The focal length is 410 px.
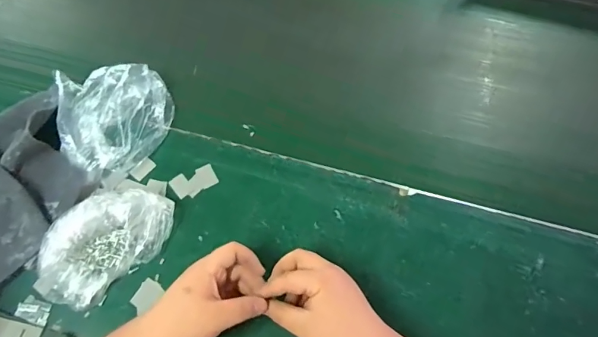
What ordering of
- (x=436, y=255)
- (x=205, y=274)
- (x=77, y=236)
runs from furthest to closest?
(x=436, y=255), (x=77, y=236), (x=205, y=274)

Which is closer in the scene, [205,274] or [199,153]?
[205,274]

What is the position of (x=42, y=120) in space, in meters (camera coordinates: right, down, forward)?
(-0.371, -0.070, 0.560)

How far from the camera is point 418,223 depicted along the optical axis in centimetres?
52.5

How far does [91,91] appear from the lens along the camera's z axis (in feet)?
1.86

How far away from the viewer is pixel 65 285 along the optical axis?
460mm

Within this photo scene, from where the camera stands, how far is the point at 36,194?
51.3 centimetres

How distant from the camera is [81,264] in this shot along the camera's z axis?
0.47 m

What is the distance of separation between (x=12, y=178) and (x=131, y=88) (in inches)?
7.61

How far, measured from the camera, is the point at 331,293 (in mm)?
410

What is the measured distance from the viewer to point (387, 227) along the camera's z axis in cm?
52.2

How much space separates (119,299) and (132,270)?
0.03m

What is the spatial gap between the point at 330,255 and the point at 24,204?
392 mm

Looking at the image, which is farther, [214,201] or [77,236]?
[214,201]

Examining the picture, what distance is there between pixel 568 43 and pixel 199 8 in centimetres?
108.7

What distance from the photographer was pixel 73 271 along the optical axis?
463mm

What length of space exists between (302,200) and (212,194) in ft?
0.39

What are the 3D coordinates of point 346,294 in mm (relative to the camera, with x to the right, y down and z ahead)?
(45, 121, 415)

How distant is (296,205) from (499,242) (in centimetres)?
24.5

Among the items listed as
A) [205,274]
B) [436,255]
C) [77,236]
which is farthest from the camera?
[436,255]

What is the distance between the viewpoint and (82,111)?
55.3 cm

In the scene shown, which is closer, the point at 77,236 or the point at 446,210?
the point at 77,236

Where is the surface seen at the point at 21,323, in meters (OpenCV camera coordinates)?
(-0.309, 0.171, 0.448)
